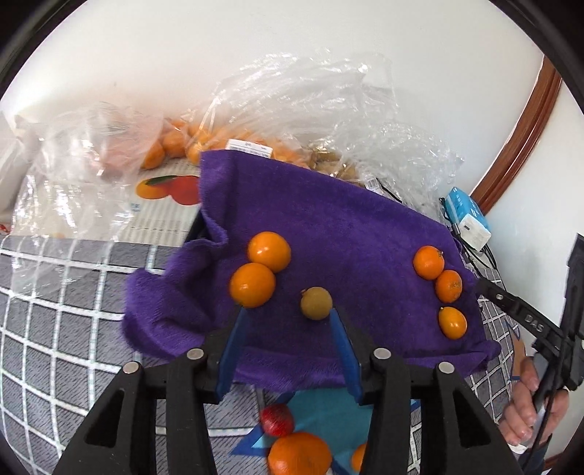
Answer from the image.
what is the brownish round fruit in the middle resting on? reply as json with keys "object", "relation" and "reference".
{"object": "brownish round fruit", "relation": "on", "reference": "purple cloth"}
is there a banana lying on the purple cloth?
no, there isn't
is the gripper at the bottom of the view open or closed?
the gripper is open.
Which one's further back, the surface at [193, 278] or the red fruit located at [276, 419]?
surface at [193, 278]
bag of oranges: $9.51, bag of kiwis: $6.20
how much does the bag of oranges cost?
it costs $9.51
